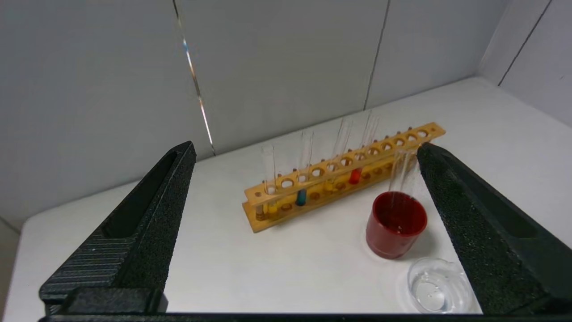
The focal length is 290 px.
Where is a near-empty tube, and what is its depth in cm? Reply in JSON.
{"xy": [356, 171], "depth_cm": 55.2}
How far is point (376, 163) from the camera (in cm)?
59.2
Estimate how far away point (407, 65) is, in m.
0.726
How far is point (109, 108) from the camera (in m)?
0.495
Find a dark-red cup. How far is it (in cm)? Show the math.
Location: (398, 217)
Opposite edges: (377, 254), (409, 196)
Size in the image = √((409 - 377)² + (254 - 196)²) = 66 px
Actual size ≈ 10.9 cm
Distance from the camera = focal length × actual size / size in the image = 290 × 10.9 / 66 = 47.9 cm
